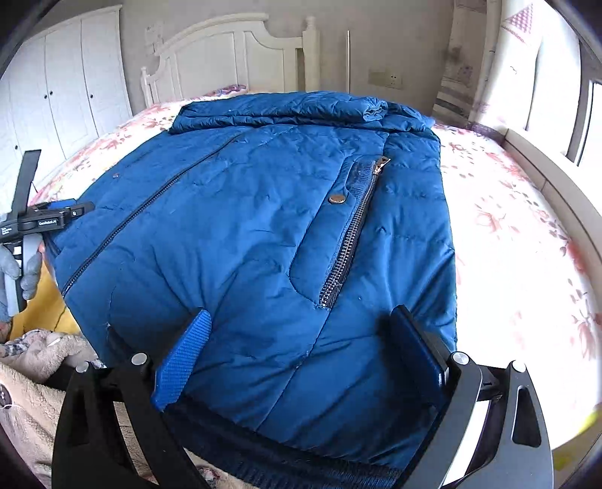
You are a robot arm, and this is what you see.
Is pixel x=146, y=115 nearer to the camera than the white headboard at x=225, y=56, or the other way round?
Pixel x=146, y=115 is in front.
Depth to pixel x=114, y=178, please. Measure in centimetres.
Pixel x=114, y=178 sits about 24.9cm away.
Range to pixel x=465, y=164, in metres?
It's 0.275m away.
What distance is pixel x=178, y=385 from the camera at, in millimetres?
Maybe 68mm.
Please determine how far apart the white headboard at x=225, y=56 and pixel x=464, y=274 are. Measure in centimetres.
About 159.7cm apart.
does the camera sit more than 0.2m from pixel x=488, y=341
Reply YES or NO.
NO
